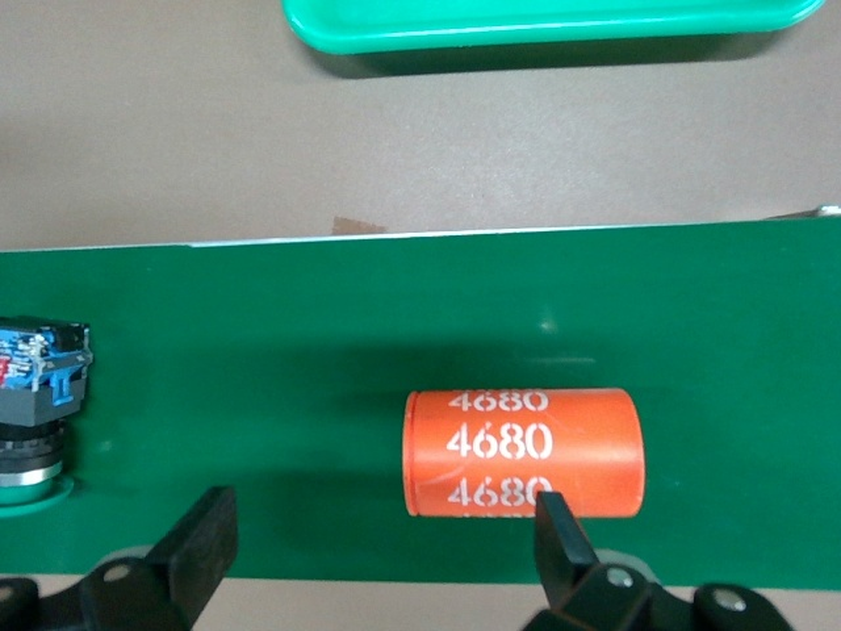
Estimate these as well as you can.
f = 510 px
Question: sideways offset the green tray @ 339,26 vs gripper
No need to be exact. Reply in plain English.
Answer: Seen from the wrist camera, the green tray @ 339,26 is offset from the fingertips by 0.03 metres left.

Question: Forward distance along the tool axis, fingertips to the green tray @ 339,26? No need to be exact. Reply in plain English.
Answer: Looking down the gripper's axis, the fingertips are behind the green tray @ 339,26 by 0.11 metres.

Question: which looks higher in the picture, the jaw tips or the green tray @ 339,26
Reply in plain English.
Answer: The green tray @ 339,26 is higher in the picture.

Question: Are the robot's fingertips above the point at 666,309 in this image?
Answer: No.

